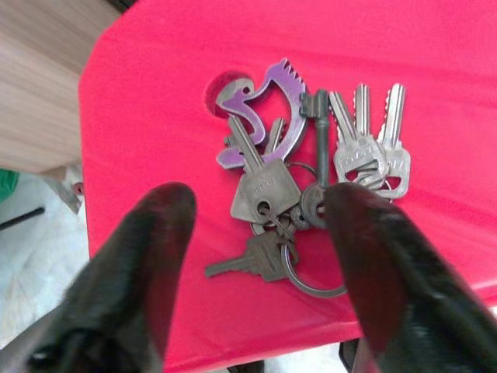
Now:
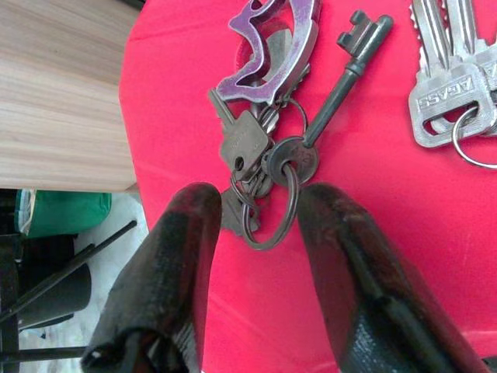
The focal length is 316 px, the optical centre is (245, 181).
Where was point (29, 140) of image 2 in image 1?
out of view
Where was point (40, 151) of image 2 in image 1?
out of view
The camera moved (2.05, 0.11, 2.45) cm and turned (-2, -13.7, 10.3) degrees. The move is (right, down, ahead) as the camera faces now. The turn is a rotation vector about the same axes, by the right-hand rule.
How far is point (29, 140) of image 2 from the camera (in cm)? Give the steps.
Same point in image 1: out of view, so can't triangulate
Estimated depth ≈ 61.1 cm
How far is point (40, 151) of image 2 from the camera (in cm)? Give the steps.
Same point in image 1: out of view, so can't triangulate
Estimated depth ≈ 66.8 cm
